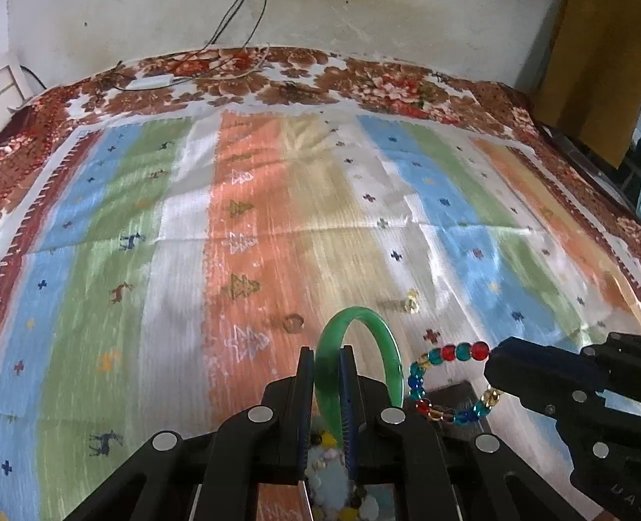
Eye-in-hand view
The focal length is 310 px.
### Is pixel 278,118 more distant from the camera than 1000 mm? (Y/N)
N.

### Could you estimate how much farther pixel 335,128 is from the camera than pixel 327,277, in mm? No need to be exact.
264 mm.

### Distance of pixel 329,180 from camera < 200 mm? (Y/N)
N.

